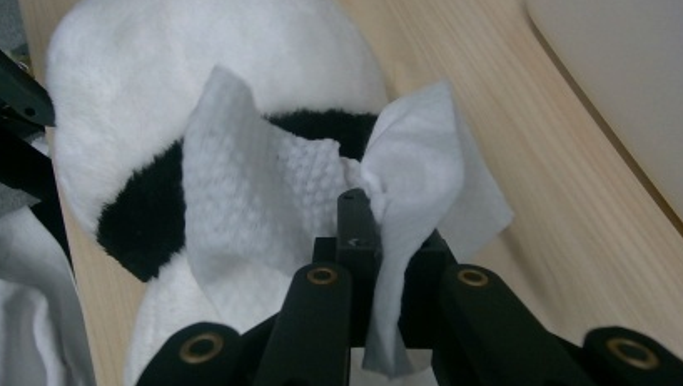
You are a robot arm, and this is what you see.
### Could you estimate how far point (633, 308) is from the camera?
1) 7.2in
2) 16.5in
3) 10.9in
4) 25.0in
1)

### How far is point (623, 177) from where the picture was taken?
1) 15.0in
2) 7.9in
2)

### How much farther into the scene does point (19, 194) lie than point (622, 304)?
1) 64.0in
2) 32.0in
2)

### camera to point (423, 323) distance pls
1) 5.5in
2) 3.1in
2)

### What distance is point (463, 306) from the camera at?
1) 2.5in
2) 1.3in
1)

